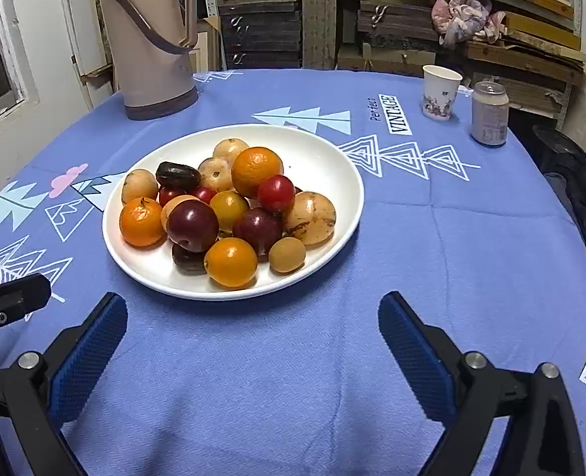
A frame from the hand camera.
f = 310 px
- Depth estimate for point column 170, row 12, please.
- 40.7 cm.
- Locate the white plate and estimate the distance from the camera (cm).
- column 326, row 161, 33.7 cm
- camera-to-tall beige thermos at column 151, row 25 minus camera-to-point column 8, row 310?
- 29.9 cm.
- How far does the camera sit from the paper cup?
- 43.5 cm.
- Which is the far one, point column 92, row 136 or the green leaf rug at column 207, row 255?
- I can't find the green leaf rug in this picture.
